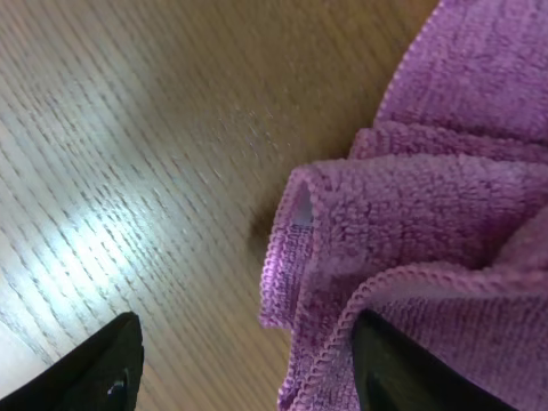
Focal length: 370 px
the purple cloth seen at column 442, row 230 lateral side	Right
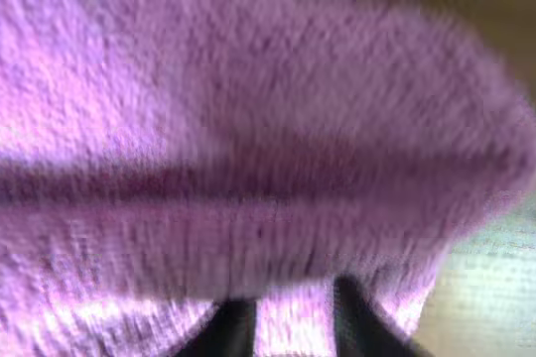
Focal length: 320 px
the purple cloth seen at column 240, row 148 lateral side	Left
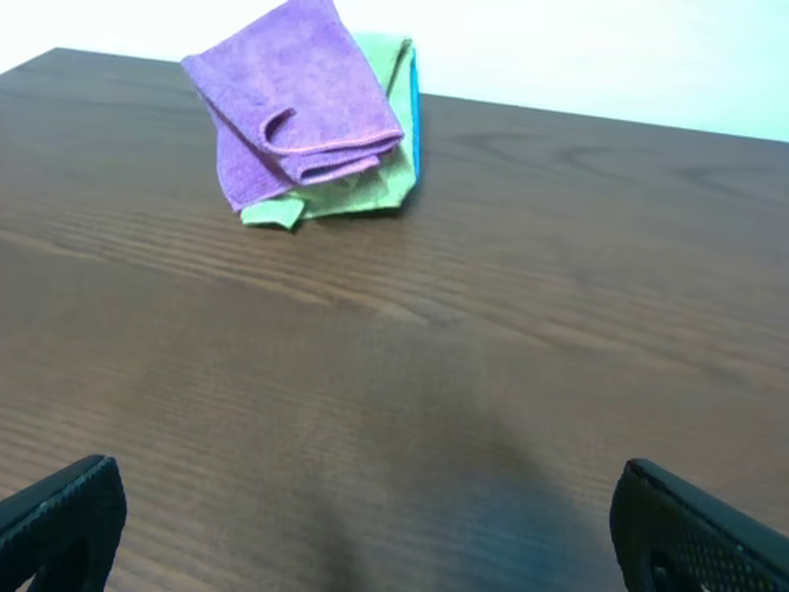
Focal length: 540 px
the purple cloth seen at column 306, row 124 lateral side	Left
